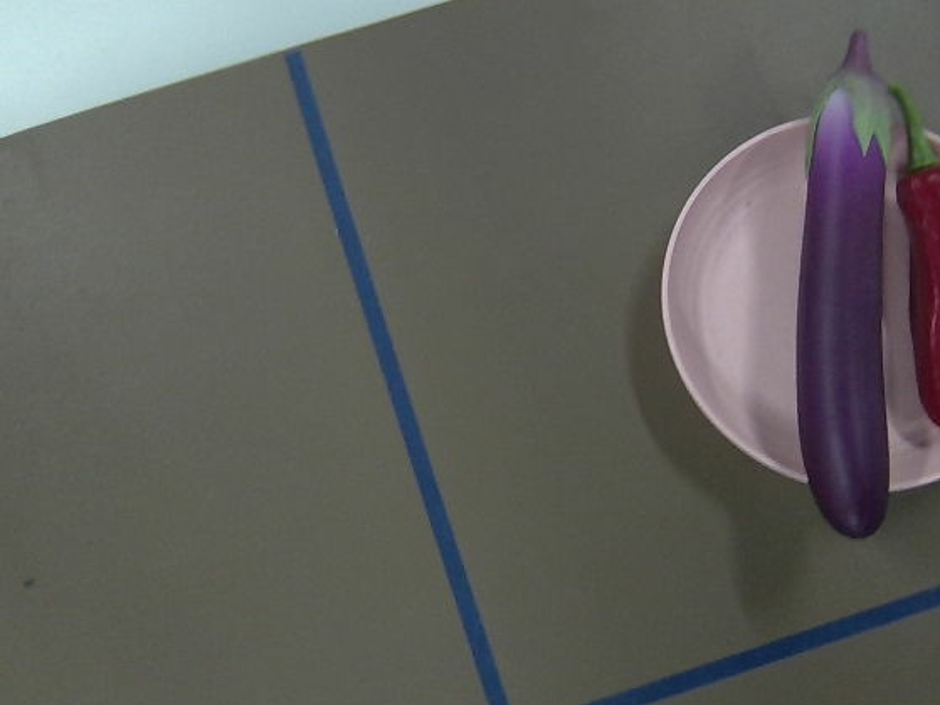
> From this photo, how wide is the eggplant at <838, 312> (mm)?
About 39mm, judging by the image.
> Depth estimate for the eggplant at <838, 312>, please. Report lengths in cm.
That's 37.1cm.
